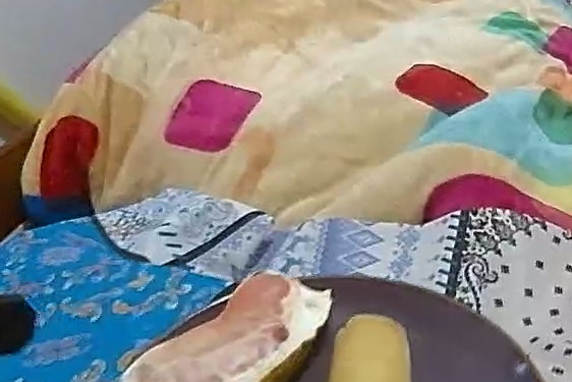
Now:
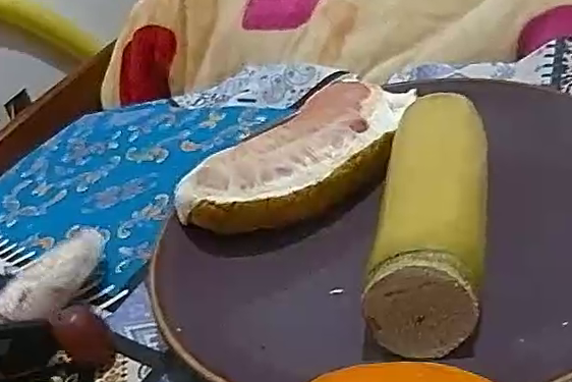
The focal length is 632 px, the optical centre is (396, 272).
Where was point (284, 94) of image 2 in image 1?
[202, 229]
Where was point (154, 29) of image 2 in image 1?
[77, 120]
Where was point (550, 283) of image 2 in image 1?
out of view
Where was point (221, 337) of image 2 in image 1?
out of view
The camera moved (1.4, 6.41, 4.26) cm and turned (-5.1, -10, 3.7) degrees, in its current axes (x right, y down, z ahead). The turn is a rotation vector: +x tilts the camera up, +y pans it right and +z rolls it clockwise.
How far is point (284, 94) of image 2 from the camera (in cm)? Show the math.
Same point in image 1: (202, 229)
Lens distortion: too large to triangulate
Depth ≈ 46.5 cm
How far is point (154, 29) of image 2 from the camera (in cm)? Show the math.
Same point in image 1: (77, 120)
Lens distortion: too large to triangulate
Depth ≈ 65.7 cm
